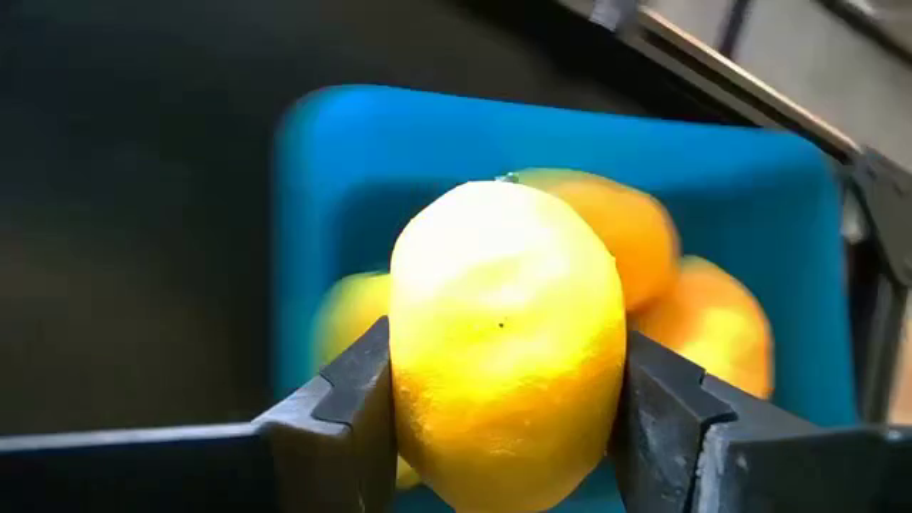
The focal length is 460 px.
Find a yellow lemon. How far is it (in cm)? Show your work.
Location: (508, 335)
Opposite edges: (391, 346), (624, 346)
Apparent span = 624 - 391 = 233 px
Actual span: about 4.2 cm
Distance from the camera = focal length * actual span / apparent span = 460 * 4.2 / 233 = 8.3 cm
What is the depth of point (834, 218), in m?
0.18
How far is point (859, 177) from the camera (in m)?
0.24
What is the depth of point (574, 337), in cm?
7.7
